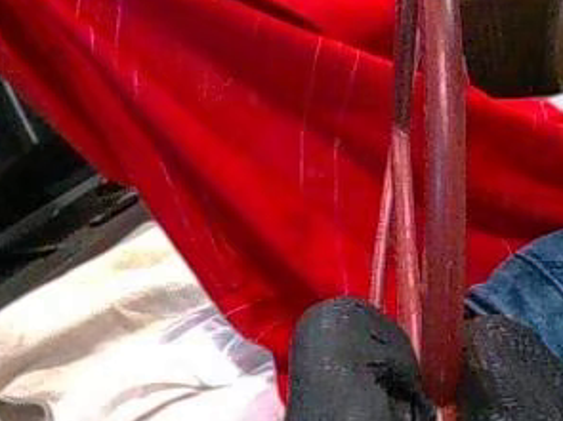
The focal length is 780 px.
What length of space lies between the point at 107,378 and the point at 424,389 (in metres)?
0.383

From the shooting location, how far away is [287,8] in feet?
0.999

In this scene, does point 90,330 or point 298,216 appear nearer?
point 298,216

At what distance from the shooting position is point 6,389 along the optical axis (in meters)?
0.498

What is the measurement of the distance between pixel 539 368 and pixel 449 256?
1.6cm

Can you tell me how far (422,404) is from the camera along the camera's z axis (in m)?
0.072

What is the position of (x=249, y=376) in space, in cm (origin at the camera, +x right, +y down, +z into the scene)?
(-1.6, 8.1, 37.2)

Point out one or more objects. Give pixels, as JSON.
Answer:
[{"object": "hanger", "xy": [426, 191]}]

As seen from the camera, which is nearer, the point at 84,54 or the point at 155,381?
the point at 84,54

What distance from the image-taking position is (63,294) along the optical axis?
1.885 feet

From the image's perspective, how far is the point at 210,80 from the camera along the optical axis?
1.041 ft

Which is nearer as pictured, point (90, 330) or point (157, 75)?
point (157, 75)

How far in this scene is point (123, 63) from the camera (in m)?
0.317

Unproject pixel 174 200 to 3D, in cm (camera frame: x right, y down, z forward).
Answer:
(-4.4, -0.3, 32.6)

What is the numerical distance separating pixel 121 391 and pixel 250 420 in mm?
111

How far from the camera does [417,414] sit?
70 mm

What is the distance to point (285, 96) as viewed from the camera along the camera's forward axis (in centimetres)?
31.0
